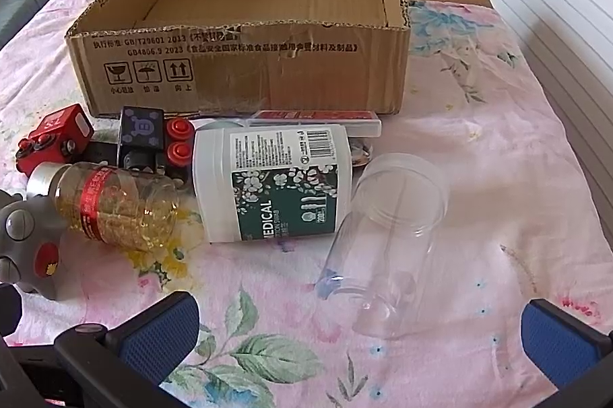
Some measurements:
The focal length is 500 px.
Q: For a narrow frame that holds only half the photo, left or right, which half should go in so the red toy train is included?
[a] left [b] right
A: [a] left
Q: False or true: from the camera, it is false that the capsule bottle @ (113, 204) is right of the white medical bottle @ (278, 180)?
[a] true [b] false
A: [a] true
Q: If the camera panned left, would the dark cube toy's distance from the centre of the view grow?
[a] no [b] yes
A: [a] no
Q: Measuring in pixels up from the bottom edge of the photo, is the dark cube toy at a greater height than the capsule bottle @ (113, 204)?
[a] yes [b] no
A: [a] yes
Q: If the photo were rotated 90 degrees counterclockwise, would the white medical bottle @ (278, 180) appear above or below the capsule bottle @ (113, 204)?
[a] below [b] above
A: [b] above
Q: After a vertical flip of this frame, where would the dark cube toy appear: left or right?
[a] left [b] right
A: [a] left
